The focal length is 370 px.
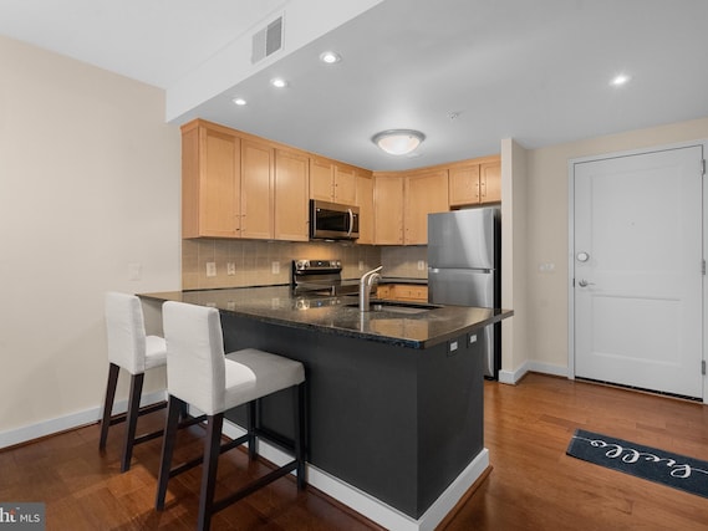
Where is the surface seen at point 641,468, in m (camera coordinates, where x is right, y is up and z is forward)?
(1.66, -1.17, 2.12)

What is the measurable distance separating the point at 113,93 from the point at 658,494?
4.30 meters

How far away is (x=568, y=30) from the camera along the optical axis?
1850mm

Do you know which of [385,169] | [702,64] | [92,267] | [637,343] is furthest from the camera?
[385,169]

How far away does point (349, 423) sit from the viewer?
1.81 metres

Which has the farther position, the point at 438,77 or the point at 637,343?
the point at 637,343

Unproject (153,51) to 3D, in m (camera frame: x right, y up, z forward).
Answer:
(-1.36, 1.45, 2.52)

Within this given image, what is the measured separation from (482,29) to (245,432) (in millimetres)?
2660

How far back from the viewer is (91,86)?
2714 mm

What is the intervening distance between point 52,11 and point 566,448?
405 cm

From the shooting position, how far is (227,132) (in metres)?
3.25

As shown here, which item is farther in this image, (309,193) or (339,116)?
(309,193)

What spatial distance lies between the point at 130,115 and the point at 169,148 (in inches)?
14.2

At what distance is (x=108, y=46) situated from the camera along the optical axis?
2467 millimetres

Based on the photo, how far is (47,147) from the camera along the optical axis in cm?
253

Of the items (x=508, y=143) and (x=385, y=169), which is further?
(x=385, y=169)

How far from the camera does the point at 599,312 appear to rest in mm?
3561

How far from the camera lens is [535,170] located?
154 inches

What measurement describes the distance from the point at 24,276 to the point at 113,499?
1.56 meters

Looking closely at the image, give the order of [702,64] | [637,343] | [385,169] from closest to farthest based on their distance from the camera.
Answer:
[702,64], [637,343], [385,169]

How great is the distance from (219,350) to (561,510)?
179 centimetres

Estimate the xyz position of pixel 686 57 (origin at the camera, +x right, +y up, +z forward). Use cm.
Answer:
(192, 120, 212)

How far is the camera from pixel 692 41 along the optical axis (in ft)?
6.42
